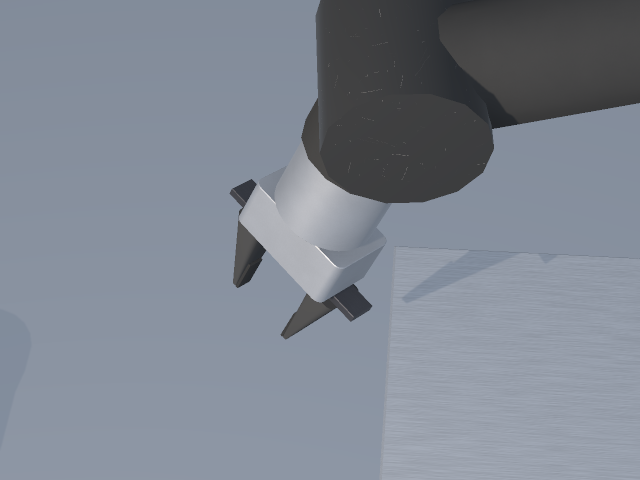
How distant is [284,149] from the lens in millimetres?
2468

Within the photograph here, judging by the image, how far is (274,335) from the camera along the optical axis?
7.489 feet

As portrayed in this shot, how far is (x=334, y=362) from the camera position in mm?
2256

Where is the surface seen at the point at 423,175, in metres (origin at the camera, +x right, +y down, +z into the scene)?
(0.065, -0.041, 1.114)

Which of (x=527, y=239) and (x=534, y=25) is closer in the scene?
(x=534, y=25)

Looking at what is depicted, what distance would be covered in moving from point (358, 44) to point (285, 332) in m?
0.27

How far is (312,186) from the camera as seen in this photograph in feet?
3.82

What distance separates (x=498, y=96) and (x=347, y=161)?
0.10 metres

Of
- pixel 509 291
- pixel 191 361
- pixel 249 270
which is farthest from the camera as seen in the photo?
pixel 191 361

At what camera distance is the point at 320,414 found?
2211 mm

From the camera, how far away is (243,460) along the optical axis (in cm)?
217.4

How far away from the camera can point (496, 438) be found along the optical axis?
4.503ft

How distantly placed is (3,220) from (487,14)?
1.43 metres

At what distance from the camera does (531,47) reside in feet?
3.50

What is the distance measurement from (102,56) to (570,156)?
0.69 m

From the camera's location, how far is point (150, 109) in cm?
251.6

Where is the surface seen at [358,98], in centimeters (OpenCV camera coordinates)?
(2.3, -8.5, 106.2)

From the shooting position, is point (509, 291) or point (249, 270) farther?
point (509, 291)

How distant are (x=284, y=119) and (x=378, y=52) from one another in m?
1.43

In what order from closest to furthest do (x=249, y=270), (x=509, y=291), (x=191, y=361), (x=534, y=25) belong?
1. (x=534, y=25)
2. (x=249, y=270)
3. (x=509, y=291)
4. (x=191, y=361)

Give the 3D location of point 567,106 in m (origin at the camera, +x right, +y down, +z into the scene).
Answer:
(0.152, -0.082, 1.086)

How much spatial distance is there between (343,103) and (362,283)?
126.7 cm
